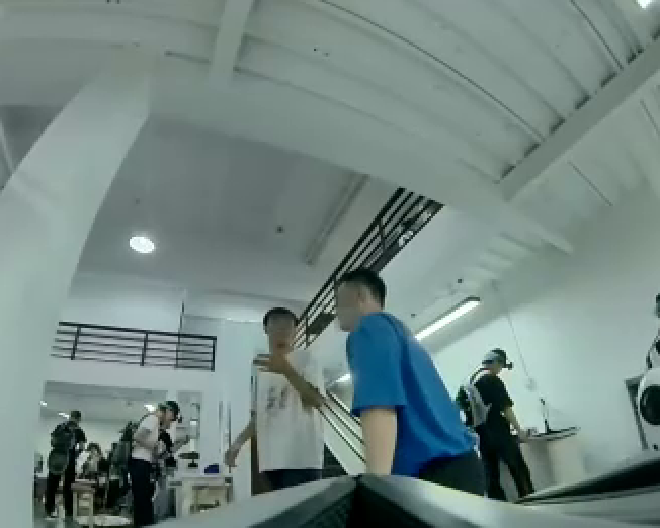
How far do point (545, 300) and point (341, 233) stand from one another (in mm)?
4105

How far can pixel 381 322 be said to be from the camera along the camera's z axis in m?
0.95

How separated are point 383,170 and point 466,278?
1983 mm

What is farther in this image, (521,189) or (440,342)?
(440,342)

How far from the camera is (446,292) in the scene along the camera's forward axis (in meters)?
3.29

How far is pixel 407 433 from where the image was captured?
0.74 meters

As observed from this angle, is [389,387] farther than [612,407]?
No

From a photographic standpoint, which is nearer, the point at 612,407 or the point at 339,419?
the point at 612,407

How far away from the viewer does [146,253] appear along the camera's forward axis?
5874mm

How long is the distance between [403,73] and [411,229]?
2.08 metres

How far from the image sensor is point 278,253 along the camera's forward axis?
6.78 metres

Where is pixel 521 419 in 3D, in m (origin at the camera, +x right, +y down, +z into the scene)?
(1.982, 1.530, 2.522)

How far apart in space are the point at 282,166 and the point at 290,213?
104.3 centimetres

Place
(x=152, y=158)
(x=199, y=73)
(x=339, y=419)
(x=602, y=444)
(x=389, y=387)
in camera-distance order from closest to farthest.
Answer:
(x=389, y=387)
(x=199, y=73)
(x=602, y=444)
(x=339, y=419)
(x=152, y=158)

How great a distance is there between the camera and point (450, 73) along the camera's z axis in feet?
5.07

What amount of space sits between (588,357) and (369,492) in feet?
10.40

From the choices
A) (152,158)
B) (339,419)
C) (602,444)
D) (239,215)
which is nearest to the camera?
(602,444)

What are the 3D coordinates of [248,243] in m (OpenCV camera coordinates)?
(-1.702, -0.448, 6.373)

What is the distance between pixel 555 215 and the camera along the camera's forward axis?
7.864ft

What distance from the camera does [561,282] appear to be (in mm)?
2570

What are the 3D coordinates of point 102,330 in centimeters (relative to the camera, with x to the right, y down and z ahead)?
(-443.3, 110.7, 509.6)

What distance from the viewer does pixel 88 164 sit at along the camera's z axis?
87.7 centimetres

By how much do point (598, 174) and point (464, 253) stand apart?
4.363 ft
